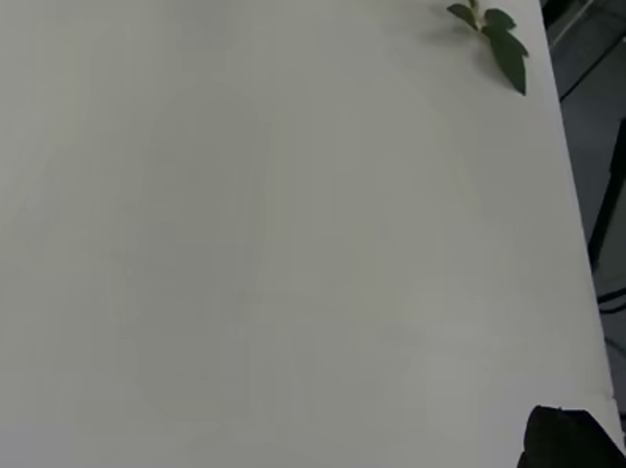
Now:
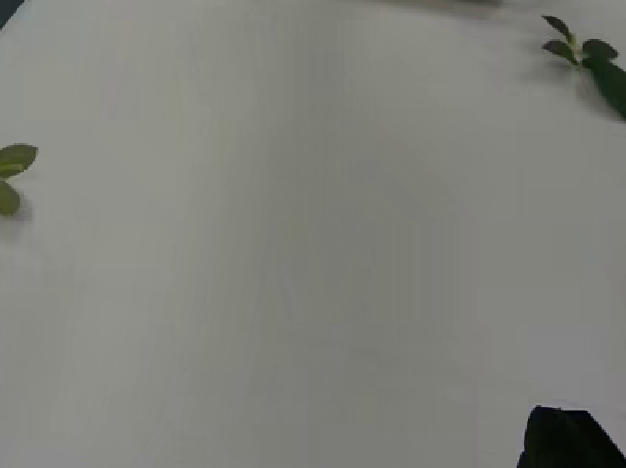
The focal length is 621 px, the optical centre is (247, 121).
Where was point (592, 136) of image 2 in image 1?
[483, 99]
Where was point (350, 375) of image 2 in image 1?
[224, 313]
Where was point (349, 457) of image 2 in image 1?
[214, 393]
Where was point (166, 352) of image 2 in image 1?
[32, 281]
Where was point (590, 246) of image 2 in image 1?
[469, 202]
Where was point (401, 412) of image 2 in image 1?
[271, 350]
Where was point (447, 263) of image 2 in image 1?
[332, 210]
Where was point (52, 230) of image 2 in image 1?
out of view
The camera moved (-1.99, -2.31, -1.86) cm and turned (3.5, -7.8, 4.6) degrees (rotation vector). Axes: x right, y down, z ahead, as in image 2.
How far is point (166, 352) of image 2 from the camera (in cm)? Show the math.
In image 1: (32, 281)
Lens distortion: small
Corrected for the turn = (32, 281) rotated by (-3.5, 7.8, -4.6) degrees = (134, 329)
Shift in x = 134 - 166 = -32 px
Pixels from centre = 134 - 247 = -113 px
Depth = (focal length · move right - pixels from centre · move ahead) / shift = (621 · (-1.99) - (-113) · (-1.86)) / (-32) = (-1235.79 - 210.18) / (-32) = -1445.97 / (-32) = 45.2 cm
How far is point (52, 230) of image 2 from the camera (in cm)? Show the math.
In image 1: out of view, so can't triangulate
Estimated depth ≈ 51.4 cm
